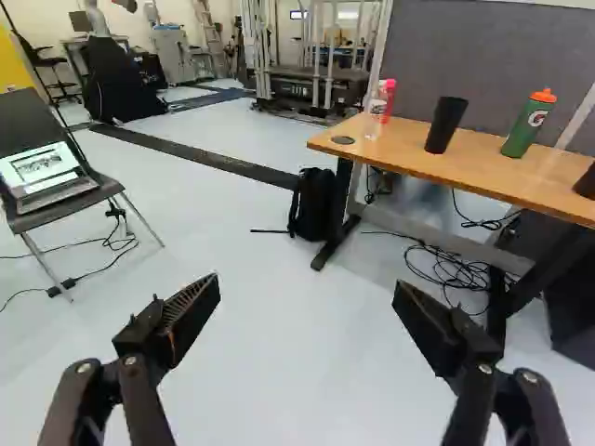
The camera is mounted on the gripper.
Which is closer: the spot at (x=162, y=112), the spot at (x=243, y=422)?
The spot at (x=243, y=422)
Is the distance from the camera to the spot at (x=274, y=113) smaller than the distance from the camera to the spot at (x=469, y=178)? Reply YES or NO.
NO
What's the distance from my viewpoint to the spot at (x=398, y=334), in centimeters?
98cm
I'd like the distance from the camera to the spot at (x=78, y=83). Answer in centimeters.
403cm
